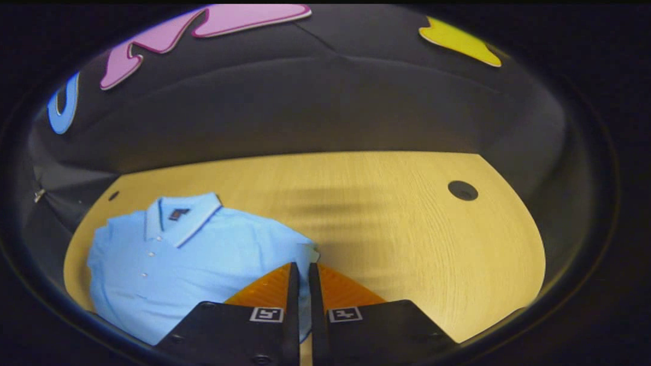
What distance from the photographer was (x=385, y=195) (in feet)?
0.85

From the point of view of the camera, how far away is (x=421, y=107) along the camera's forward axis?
27.1cm

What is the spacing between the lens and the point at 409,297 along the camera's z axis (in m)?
0.13

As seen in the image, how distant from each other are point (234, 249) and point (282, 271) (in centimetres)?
9.9

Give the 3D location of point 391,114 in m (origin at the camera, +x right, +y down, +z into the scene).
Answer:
(0.124, -0.144, 0.292)

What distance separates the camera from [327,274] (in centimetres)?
11.9

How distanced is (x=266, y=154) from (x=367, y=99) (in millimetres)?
233

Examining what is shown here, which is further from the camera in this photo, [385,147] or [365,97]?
[385,147]

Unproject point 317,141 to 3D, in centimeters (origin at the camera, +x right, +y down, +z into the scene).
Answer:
(-1.5, -9.2, 34.5)

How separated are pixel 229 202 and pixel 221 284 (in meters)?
0.15

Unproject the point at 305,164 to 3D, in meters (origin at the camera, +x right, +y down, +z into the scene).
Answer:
(-0.035, -0.038, 0.327)

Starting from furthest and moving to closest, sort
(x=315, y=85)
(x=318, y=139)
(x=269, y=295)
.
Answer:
(x=318, y=139) > (x=315, y=85) > (x=269, y=295)

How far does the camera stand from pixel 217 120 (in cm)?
27.2

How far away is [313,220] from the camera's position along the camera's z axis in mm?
226

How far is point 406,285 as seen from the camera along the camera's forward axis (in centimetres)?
14.6

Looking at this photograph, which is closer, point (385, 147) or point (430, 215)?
point (430, 215)

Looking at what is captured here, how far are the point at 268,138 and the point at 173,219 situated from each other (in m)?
0.24

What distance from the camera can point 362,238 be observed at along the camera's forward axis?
202mm

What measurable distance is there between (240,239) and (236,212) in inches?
2.08

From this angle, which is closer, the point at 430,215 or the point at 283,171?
the point at 430,215

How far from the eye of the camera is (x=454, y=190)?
0.864 ft

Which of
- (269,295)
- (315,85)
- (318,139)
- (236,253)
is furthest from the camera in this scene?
(318,139)

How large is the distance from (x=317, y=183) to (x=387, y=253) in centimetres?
15.6
